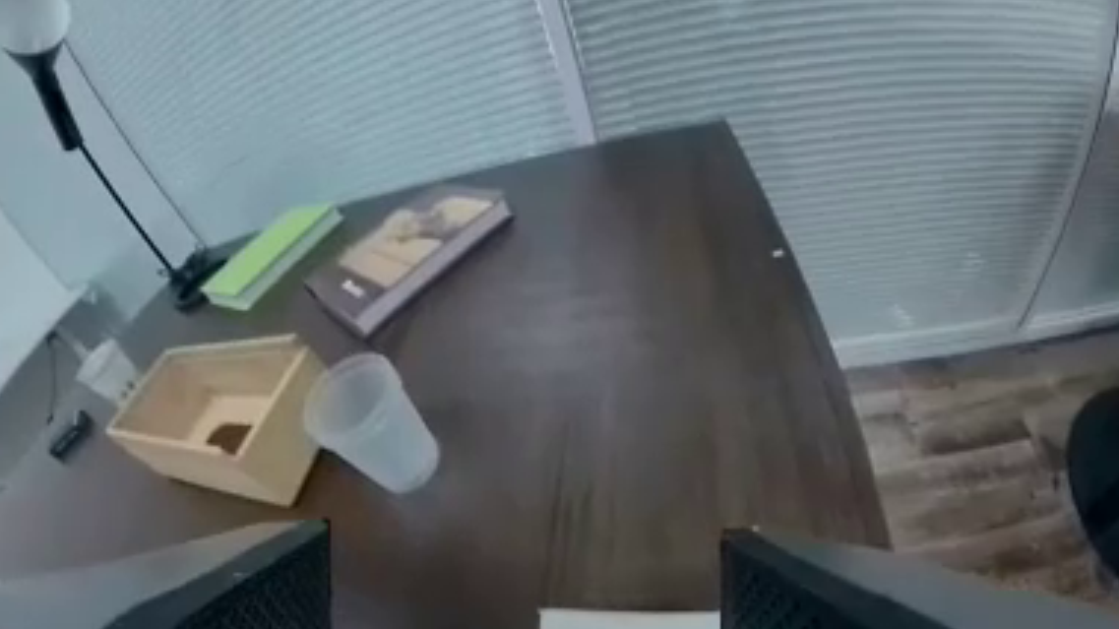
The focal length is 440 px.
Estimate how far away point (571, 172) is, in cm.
60.9
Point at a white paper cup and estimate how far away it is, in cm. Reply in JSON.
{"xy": [382, 414], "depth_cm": 26.3}
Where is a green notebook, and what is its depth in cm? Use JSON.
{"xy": [296, 231], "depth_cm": 70.9}
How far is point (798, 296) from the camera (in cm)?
32.7
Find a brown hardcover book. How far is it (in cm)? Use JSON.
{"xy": [441, 225], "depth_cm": 53.5}
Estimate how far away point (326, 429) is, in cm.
28.3
